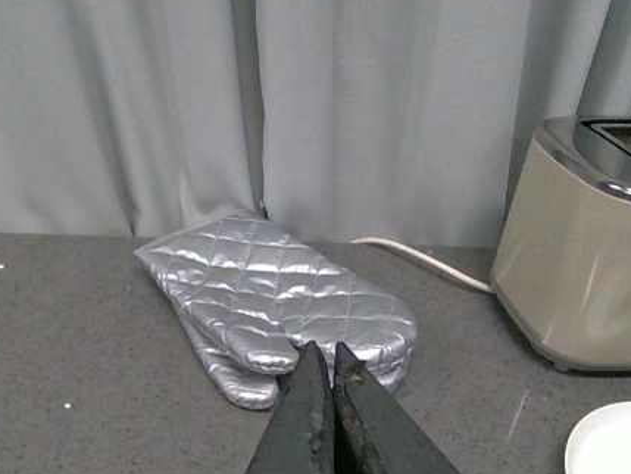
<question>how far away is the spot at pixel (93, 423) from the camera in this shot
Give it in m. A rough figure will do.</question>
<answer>about 0.43 m</answer>
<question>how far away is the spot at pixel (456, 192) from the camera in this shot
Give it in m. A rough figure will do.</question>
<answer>about 0.66 m</answer>
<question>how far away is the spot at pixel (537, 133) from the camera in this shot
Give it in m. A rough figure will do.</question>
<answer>about 0.53 m</answer>
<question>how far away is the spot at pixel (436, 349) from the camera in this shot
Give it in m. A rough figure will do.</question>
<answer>about 0.54 m</answer>
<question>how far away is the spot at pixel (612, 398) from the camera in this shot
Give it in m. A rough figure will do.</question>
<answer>about 0.51 m</answer>
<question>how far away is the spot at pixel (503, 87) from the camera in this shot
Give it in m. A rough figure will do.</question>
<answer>about 0.59 m</answer>
